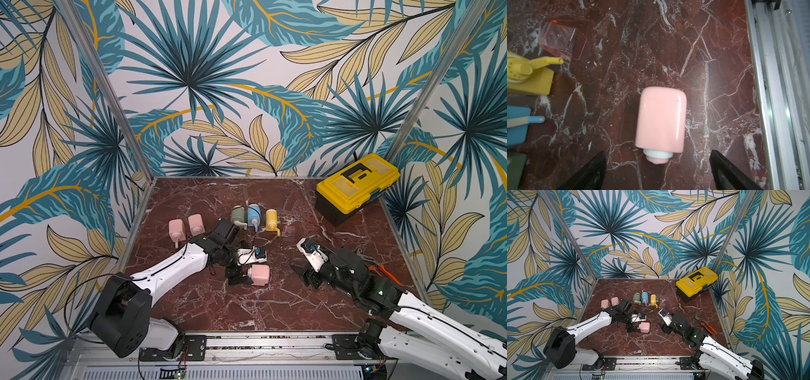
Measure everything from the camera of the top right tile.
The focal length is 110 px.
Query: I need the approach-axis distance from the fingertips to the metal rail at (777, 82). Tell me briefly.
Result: Roughly 0.122 metres ahead of the tips.
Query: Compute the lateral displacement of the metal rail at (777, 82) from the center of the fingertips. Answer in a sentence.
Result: My estimate is 0.221 metres to the right.
